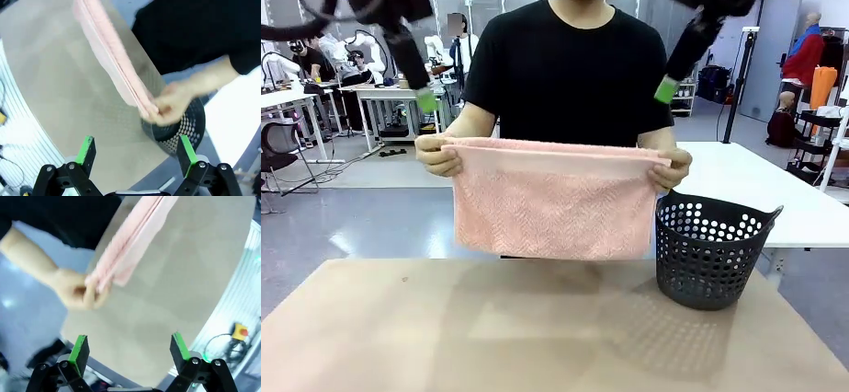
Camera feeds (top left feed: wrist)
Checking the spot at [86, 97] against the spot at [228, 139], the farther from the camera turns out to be the spot at [228, 139].
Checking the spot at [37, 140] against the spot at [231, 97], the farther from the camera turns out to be the spot at [231, 97].
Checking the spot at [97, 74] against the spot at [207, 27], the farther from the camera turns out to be the spot at [97, 74].
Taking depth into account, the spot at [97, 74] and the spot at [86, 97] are 11.4 centimetres apart.
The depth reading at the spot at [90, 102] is 62.6 centimetres.
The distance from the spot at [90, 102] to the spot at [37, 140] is 40.6 centimetres.
